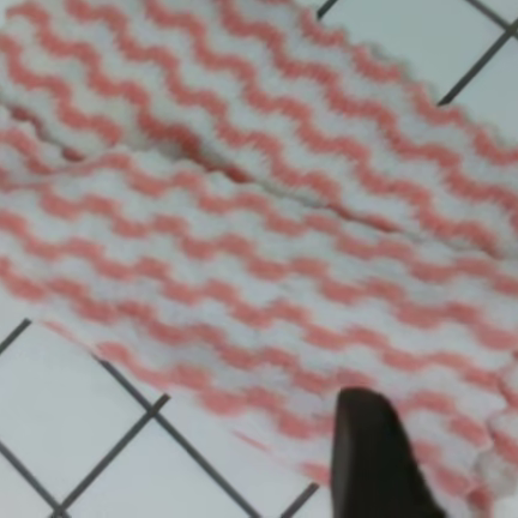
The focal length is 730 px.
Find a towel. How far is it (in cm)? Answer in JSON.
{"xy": [220, 194], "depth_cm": 22.0}
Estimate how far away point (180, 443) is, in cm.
21.3
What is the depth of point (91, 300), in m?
0.221
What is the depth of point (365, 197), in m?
0.217
